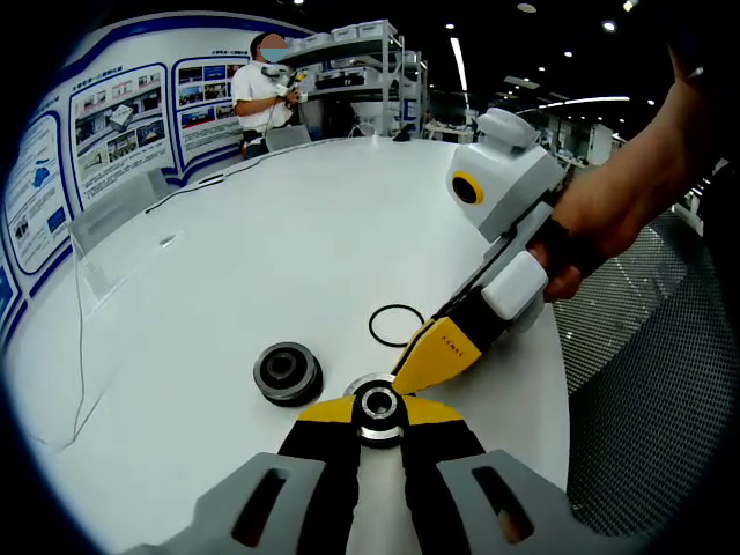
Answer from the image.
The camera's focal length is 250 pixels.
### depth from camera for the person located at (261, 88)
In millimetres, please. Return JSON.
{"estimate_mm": 1010}

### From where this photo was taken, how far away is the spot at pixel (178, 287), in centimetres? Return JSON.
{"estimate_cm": 22.9}

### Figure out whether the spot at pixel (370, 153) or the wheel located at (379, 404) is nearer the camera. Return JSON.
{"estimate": "wheel located at (379, 404)"}

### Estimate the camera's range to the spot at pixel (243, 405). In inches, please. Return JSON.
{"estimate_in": 5.2}

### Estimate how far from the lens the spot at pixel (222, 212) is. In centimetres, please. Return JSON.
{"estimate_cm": 41.1}

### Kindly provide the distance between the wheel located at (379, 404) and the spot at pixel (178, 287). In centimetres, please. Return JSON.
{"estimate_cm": 27.1}

